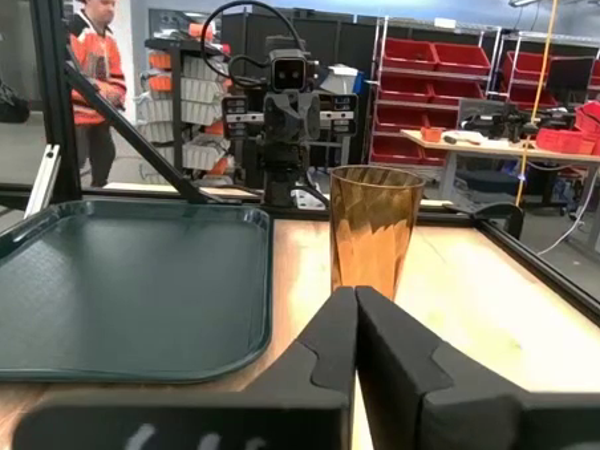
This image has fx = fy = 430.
[request] how about the spot at [146, 84], is it farther than 4m from the camera
(yes/no)
[reply] No
[request] how about the spot at [239, 332], is it farther than 0.3m from the camera
(yes/no)
[reply] Yes
[request] how about the spot at [339, 82], is it farther than 6m from the camera
(yes/no)
[reply] No
[request] how about the spot at [161, 100], is it farther than 2m from the camera
(yes/no)
[reply] Yes
